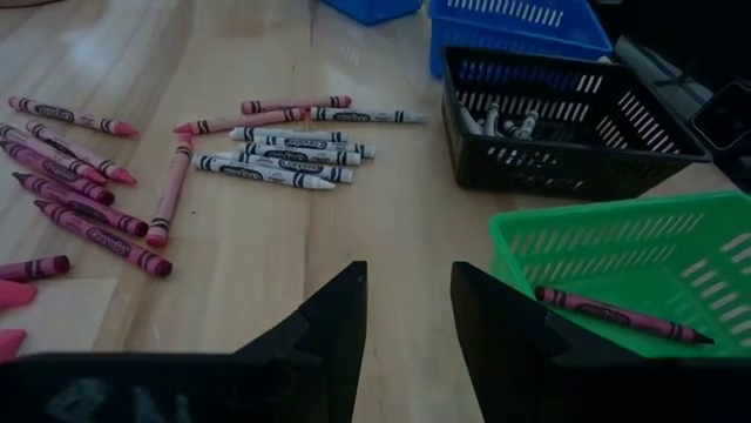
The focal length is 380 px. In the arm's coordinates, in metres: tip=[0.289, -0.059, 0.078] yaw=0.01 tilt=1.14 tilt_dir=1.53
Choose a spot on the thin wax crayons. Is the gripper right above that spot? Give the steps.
Thin wax crayons: pixel (288, 153)
Where the gripper would land: (379, 392)
Offset right in the image ~ -0.065 m
Offset up in the image ~ 0.147 m
Image right, in the arm's axes = (cos(yaw), sin(yaw)) = (cos(0.01), sin(0.01)) = (1.000, 0.010)
Image up, in the arm's axes = (-sin(yaw), cos(yaw)) = (-0.010, 1.000)
Move = offset right * image right + offset up * image up = -0.065 * (1.000, 0.010) + 0.147 * (-0.010, 1.000) = (-0.066, 0.146) m
Goal = tip + move = (0.289, -0.059) + (-0.066, 0.146) = (0.223, 0.087) m
Length of the move = sqrt((-0.066)**2 + 0.146**2) = 0.160 m
Lined up (within 0.02 m)? 0.160 >= 0.02, so no
